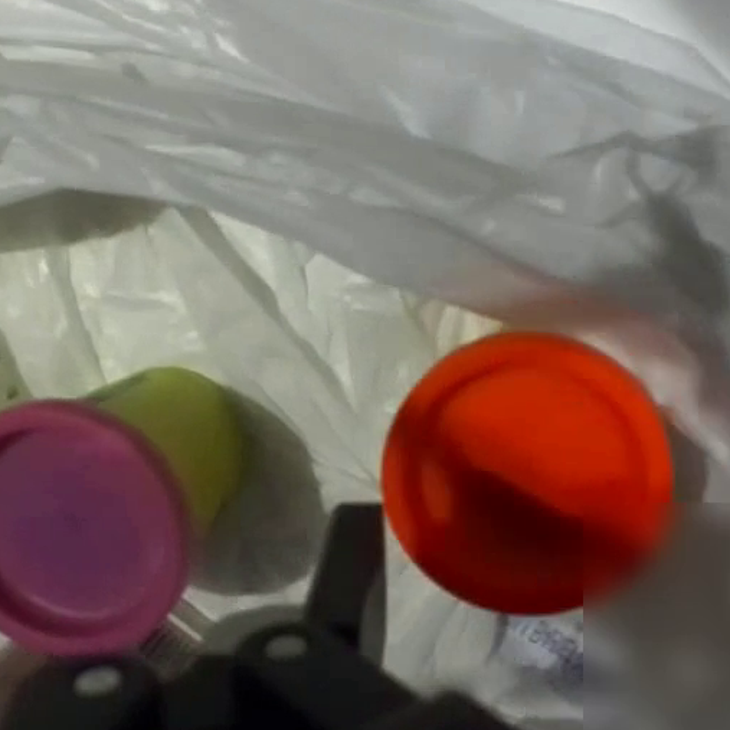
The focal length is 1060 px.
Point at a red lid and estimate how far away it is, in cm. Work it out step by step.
Location: (529, 457)
Opposite edges: (382, 473), (671, 473)
Span in the image = 671 - 382 = 289 px
Physical span ≈ 5.0 cm
Depth = focal length × physical span / span in the image = 1060 × 5.0 / 289 = 18.3 cm
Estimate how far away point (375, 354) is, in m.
0.230
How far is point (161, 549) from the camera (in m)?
0.199
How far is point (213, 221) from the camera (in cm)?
23.3
